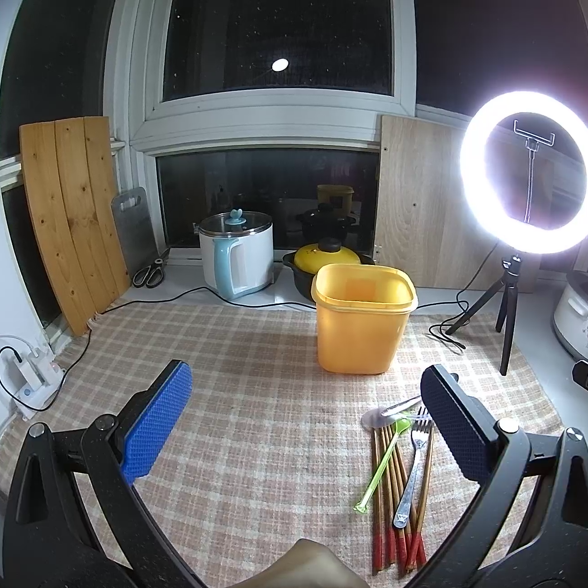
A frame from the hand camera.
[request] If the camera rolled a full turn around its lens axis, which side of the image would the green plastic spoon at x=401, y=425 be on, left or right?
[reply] right
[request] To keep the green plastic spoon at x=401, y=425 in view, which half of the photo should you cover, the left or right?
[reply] left
